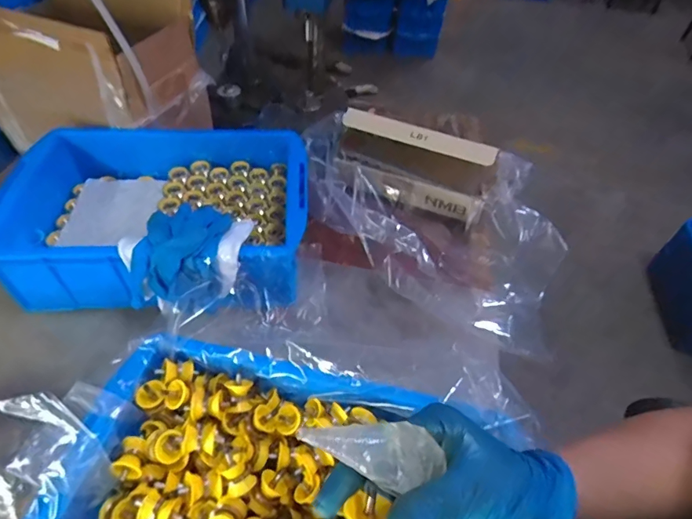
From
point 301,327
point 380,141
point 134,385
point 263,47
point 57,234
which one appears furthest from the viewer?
point 263,47

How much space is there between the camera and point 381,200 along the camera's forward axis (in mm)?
658

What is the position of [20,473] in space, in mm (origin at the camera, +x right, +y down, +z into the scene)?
(-226, 149, 309)

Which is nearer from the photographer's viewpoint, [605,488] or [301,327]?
[605,488]

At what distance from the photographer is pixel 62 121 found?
638 mm

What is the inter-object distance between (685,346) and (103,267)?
4.302 feet

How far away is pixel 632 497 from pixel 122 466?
0.368m

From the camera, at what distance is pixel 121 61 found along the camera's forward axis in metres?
0.558

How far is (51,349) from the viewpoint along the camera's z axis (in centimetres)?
51.9

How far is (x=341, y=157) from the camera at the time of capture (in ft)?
2.294

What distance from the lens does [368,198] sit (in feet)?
2.168

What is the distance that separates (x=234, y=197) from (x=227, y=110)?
285 millimetres

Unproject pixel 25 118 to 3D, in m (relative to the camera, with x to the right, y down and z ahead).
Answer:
(-0.480, -0.211, 0.665)

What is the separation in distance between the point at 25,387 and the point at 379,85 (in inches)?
65.85

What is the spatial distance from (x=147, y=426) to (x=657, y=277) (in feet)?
4.199

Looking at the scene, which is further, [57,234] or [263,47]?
[263,47]

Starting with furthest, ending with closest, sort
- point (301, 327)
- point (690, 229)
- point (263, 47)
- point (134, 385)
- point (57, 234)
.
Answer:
1. point (263, 47)
2. point (690, 229)
3. point (57, 234)
4. point (301, 327)
5. point (134, 385)

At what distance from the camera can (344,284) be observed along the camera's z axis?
599mm

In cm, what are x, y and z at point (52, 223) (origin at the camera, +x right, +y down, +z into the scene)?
(-38.4, -4.7, 58.0)

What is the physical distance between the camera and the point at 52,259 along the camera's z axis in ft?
1.583

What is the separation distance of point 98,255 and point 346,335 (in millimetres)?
288

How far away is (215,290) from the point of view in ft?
1.589

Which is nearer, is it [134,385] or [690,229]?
[134,385]
